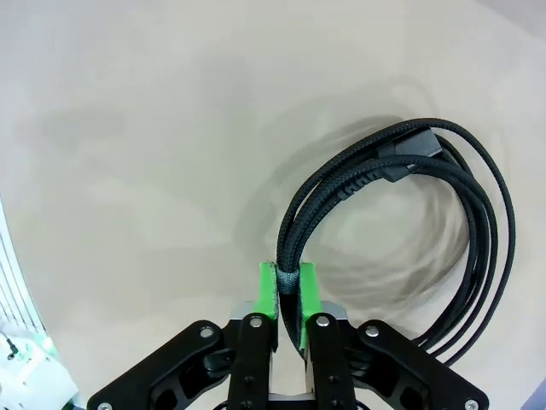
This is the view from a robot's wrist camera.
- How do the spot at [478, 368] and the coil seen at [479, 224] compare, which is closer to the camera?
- Looking at the spot at [478, 368] and the coil seen at [479, 224], the camera sits closer to the coil seen at [479, 224].
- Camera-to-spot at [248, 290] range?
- The spot at [248, 290] has a depth from the camera of 18.3 centimetres.
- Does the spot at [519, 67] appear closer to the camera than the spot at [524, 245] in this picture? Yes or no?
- yes
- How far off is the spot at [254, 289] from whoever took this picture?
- In camera coordinates, the spot at [254, 289] has a depth of 18.3 centimetres.
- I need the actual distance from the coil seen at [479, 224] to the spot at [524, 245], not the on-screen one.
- Measured in 3D, the distance from the coil seen at [479, 224] to the spot at [524, 245] is 6.7 centimetres.
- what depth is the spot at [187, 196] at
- The camera is separated from the spot at [187, 196] by 16.3 centimetres.
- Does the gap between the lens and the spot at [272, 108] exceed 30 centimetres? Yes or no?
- no
